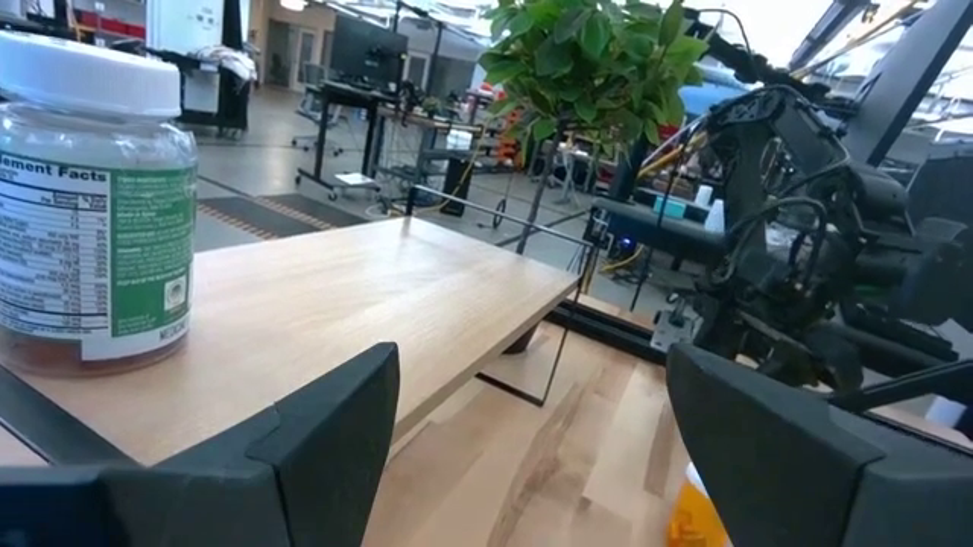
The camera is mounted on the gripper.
[request] how much distance between gripper fingers and the vial at (96, 157)
[a] 6.2 in
[b] 3.5 in
[c] 10.9 in
[d] 2.0 in
[reply] [a]
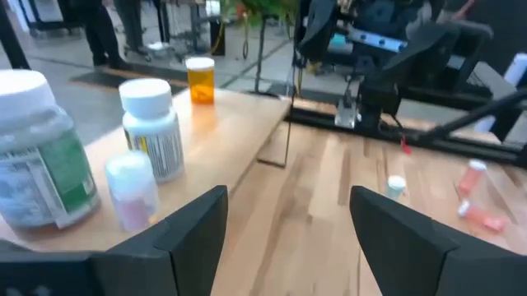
[request] how much distance between gripper fingers and the white cap at (145, 93)
[a] 7.2 in
[b] 33.1 in
[c] 71.0 in
[d] 15.4 in
[reply] [a]
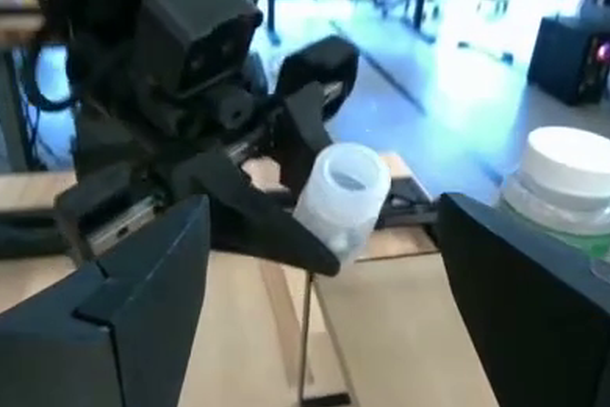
[request] how much distance between gripper fingers and the white ribbed cap at (574, 162)
[a] 7.8 in
[b] 29.3 in
[c] 4.0 in
[d] 15.1 in
[reply] [a]
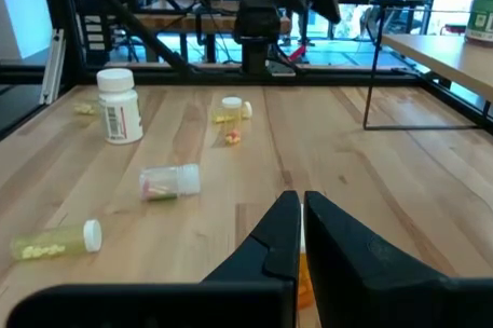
[request] how much distance between gripper fingers and the white bottle at (121, 120)
[a] 7.9 in
[b] 16.6 in
[c] 35.1 in
[reply] [b]
